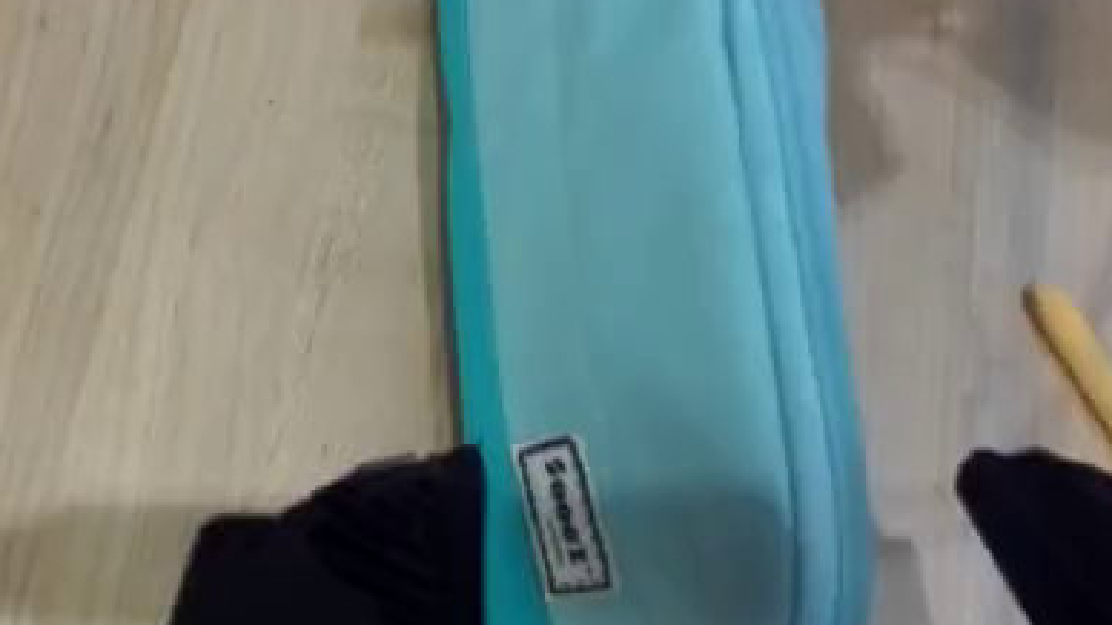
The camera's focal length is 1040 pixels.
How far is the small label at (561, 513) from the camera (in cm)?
21.9
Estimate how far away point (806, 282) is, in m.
0.19
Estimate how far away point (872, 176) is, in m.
0.30
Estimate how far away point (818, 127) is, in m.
0.20
